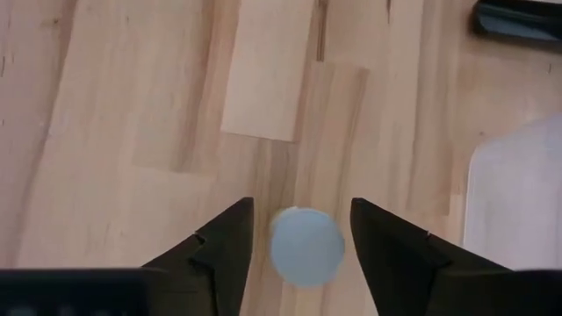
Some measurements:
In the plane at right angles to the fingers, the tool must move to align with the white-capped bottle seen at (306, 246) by 0.1cm to the left and 0.7cm down.
